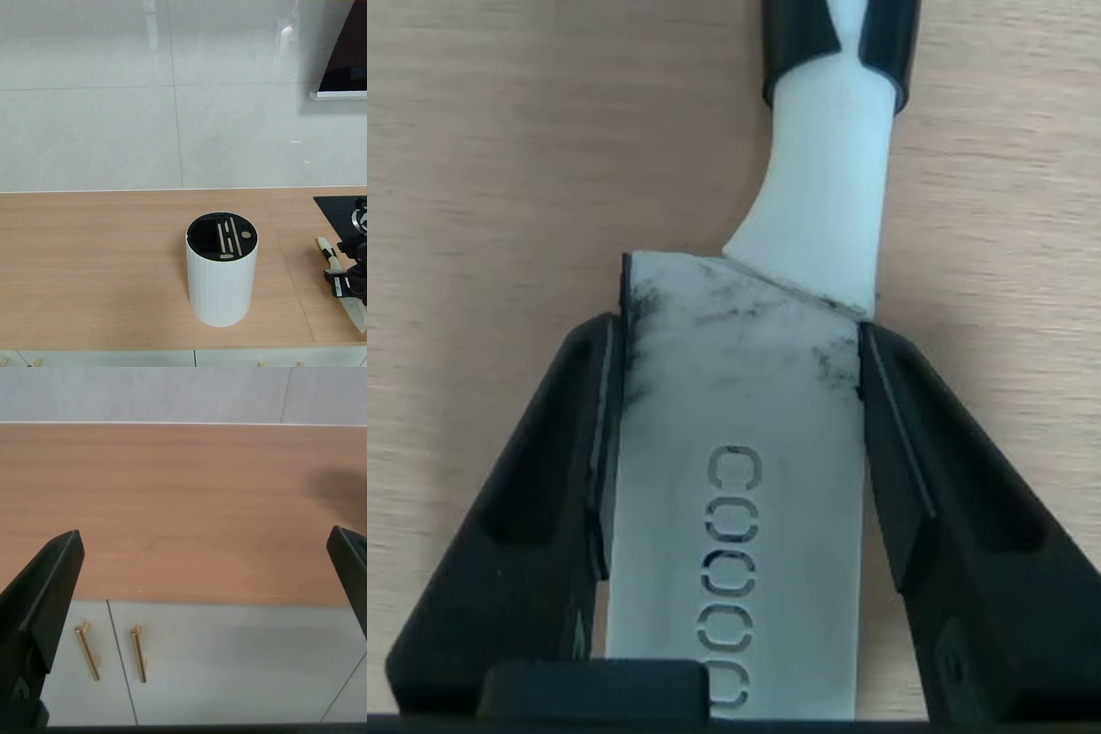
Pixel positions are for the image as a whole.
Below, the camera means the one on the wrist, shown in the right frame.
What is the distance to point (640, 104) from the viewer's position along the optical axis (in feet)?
0.493

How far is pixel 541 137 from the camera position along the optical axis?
0.147 metres

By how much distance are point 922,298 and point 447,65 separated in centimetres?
12.0

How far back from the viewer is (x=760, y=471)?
0.122 metres

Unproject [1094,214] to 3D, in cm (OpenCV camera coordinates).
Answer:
(8.0, -3.4, 15.3)

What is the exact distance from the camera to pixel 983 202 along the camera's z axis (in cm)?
15.2

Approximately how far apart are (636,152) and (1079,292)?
102mm

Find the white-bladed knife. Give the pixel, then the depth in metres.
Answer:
[744, 441], 0.123 metres

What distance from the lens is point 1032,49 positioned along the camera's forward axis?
6.28 inches

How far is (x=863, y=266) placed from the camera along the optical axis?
138mm

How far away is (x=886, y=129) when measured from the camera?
0.141 metres

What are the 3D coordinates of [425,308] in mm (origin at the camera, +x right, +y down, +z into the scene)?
(-66, -12, 138)

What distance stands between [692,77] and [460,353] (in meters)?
0.082

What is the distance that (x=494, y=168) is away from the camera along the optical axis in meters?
0.145

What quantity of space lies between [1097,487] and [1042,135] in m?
0.079
